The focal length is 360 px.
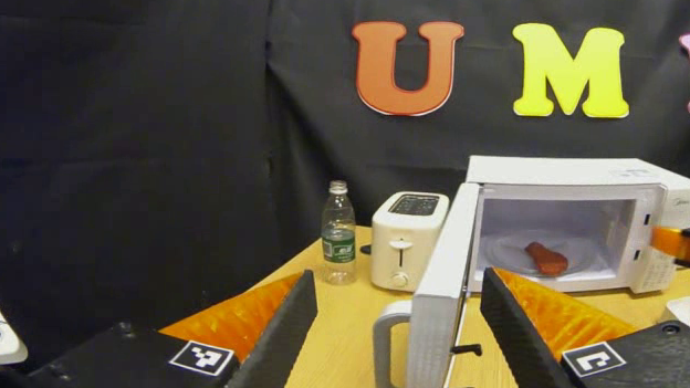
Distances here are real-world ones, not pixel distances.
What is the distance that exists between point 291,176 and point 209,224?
29.8cm

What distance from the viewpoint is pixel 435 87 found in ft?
2.856

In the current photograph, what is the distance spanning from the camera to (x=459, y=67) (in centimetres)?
84.3

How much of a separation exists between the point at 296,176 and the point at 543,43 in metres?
0.824

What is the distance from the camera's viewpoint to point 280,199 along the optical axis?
106.5cm

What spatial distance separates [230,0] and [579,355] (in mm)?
1003

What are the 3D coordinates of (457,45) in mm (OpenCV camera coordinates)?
(295, -444, 829)

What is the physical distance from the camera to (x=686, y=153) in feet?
2.139

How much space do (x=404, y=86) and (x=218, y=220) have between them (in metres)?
0.648

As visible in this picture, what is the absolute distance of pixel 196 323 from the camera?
0.112 m

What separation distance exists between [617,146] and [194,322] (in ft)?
3.331

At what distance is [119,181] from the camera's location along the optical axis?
675mm

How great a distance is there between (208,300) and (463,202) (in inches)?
31.79

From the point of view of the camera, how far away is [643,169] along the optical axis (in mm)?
479

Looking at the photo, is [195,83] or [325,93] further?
[325,93]

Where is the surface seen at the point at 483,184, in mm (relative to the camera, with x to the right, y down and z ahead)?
(204, -12, 497)

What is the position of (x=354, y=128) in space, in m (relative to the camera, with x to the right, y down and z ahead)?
(0.024, -0.200, 0.948)

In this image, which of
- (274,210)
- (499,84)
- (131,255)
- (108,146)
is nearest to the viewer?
(108,146)

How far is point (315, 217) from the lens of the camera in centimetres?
105.9

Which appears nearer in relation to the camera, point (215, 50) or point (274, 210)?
point (215, 50)

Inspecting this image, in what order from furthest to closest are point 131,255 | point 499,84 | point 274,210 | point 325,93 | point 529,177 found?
point 274,210 > point 325,93 > point 499,84 > point 131,255 > point 529,177

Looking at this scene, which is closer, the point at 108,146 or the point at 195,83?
the point at 108,146

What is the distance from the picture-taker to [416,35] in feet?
2.802
